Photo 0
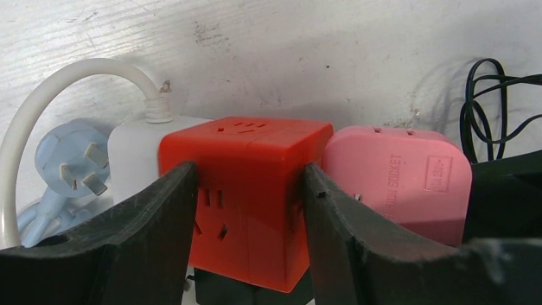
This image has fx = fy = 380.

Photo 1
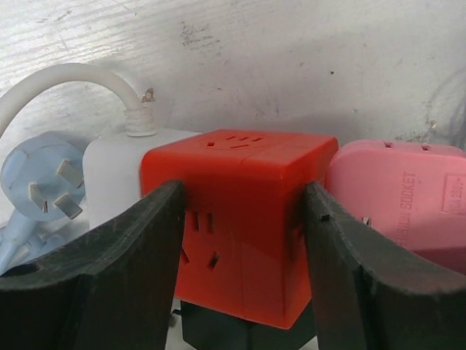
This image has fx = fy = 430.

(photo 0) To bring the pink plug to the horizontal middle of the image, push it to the left.
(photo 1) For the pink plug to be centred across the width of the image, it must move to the left.
